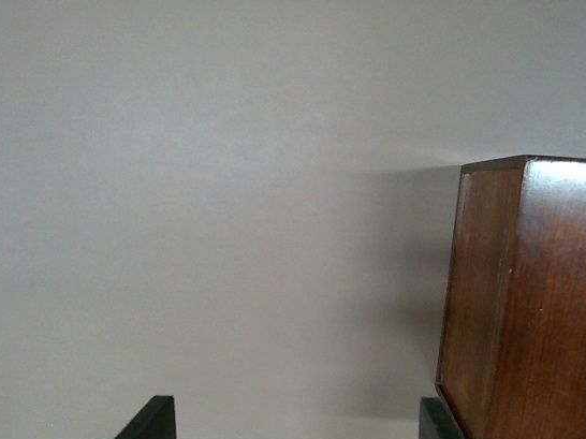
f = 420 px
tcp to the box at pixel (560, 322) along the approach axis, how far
25.5 centimetres
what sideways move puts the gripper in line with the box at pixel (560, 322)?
25.1 centimetres right
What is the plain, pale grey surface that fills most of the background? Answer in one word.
Wall
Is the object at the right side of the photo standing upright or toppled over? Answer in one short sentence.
It is standing upright.
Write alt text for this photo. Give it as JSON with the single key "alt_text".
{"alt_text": "A glossy brown wooden box-like object at the right, casting a soft shadow on a plain grey wall, with two dark gripper tips at the bottom edge."}
